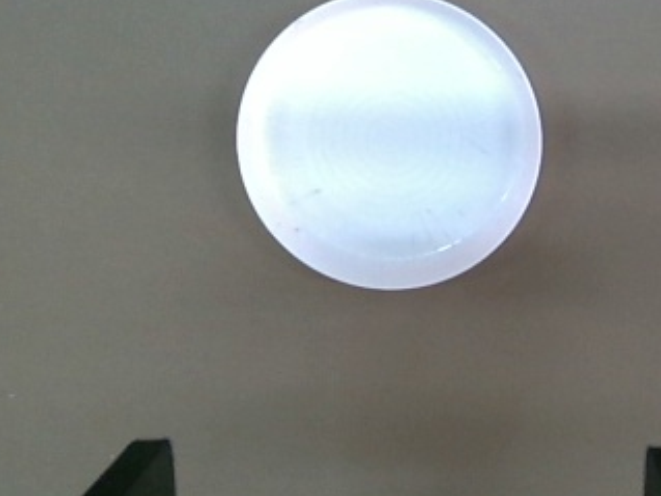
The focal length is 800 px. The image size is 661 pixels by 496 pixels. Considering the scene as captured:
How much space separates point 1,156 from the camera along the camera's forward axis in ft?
1.778

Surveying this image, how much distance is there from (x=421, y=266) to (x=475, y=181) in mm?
64

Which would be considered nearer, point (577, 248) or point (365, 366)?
point (577, 248)

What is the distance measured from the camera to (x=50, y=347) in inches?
22.85

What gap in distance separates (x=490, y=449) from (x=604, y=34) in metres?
0.293

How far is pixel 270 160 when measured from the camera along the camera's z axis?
51.2cm

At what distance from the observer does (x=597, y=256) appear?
1.672 ft

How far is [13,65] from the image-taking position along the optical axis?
1.712ft

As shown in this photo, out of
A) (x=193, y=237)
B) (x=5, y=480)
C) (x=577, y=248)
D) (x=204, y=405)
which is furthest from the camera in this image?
(x=5, y=480)

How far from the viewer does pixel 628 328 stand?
1.714 feet

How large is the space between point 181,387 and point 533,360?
0.239 m

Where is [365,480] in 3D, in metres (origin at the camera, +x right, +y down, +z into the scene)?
(0.027, 0.162, 0.583)

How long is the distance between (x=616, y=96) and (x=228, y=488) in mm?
379

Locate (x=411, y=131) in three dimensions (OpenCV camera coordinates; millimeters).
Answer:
(51, -73, 499)

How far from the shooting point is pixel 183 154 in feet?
1.726

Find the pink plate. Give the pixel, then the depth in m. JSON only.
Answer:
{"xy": [390, 140], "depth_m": 0.502}

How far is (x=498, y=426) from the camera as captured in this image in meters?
0.557

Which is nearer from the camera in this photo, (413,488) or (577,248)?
(577,248)
